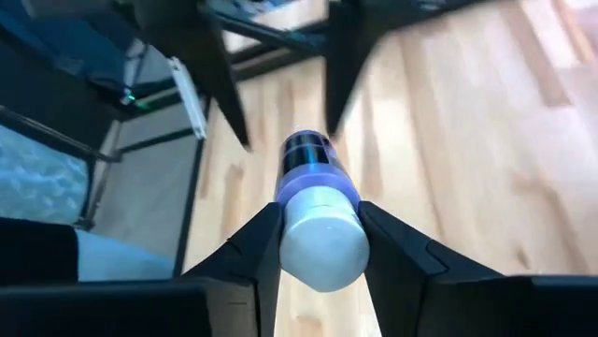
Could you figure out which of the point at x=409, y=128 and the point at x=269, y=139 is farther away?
The point at x=269, y=139
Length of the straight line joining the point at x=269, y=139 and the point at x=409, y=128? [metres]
0.22 m
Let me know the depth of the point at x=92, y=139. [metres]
2.14 m
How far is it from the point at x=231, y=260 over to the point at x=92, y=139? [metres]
2.53 m
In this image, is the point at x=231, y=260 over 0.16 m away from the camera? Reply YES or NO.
NO
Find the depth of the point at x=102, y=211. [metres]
1.99 m
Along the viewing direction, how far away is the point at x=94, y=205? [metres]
2.02 m
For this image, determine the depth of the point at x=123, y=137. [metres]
2.23 m
